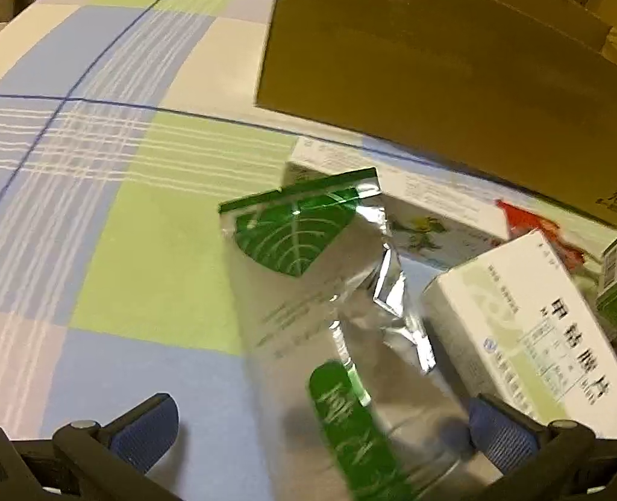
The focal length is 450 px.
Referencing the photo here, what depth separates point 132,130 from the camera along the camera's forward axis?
0.902ft

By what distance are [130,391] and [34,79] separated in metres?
0.272

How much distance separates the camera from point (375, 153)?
0.318 meters

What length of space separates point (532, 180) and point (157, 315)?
29.2 cm

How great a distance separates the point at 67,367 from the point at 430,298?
0.163m

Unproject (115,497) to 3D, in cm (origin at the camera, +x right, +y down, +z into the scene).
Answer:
(-3.4, 4.2, 6.4)

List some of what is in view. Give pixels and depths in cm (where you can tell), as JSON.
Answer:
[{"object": "silver foil pouch", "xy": [327, 321]}, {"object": "cardboard box", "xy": [454, 86], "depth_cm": 27.6}]

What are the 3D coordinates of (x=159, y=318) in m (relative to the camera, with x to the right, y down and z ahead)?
(-0.069, 0.030, 0.197)

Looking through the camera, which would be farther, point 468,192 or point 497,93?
point 468,192

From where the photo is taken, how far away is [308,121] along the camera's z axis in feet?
1.049

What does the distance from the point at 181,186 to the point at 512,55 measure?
0.221 m

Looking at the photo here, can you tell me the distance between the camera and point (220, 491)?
15.5 centimetres

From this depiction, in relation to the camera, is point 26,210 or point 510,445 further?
point 26,210

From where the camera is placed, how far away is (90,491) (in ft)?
0.231

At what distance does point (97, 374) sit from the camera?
6.80 inches

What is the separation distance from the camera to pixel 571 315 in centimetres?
18.0

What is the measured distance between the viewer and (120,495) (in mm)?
65

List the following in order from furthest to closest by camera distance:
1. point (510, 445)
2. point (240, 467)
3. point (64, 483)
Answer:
1. point (240, 467)
2. point (510, 445)
3. point (64, 483)
